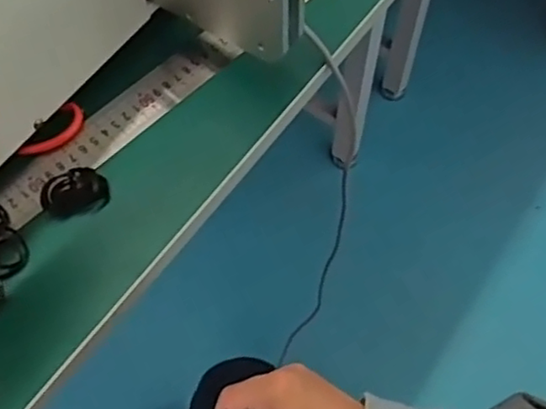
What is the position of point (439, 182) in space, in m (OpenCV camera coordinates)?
(0.337, -0.044, 1.327)

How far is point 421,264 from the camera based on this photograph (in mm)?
1318

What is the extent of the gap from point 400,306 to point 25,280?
101.4cm

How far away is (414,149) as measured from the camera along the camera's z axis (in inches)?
54.45

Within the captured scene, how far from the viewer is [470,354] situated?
1.331 metres

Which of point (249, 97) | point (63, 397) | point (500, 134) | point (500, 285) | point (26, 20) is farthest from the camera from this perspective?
point (500, 134)

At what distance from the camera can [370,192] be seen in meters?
1.278

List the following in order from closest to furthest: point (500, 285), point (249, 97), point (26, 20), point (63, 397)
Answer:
point (26, 20), point (249, 97), point (63, 397), point (500, 285)

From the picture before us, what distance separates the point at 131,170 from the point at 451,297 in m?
0.956

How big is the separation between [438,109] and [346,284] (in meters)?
0.419

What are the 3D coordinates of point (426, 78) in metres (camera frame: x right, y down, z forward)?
(0.324, -0.266, 1.381)

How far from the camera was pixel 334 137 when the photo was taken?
1.289 m

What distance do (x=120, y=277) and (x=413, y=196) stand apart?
3.157ft

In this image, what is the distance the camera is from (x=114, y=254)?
1.439ft

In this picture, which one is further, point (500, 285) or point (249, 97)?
point (500, 285)

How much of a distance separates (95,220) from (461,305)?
0.985m

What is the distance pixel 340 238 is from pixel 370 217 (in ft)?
0.276

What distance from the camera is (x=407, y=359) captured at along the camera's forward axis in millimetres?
1388

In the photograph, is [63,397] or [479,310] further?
[479,310]

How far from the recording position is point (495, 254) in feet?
4.076

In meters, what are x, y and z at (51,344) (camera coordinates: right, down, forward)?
(-0.137, 0.087, 0.418)

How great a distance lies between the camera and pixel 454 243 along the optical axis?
1285mm

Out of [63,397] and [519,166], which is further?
[519,166]
